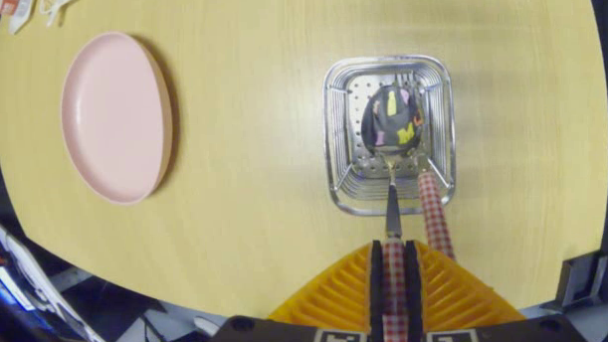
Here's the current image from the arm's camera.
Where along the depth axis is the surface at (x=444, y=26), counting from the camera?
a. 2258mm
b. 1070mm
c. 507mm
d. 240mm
d

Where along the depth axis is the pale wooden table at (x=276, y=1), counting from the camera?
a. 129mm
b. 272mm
b

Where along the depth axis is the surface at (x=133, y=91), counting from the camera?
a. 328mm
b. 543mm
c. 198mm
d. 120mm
a

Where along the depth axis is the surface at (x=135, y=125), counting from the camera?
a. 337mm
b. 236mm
a

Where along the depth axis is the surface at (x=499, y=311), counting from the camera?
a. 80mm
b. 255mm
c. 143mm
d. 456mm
a

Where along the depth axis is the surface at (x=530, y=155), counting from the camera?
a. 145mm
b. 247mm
b

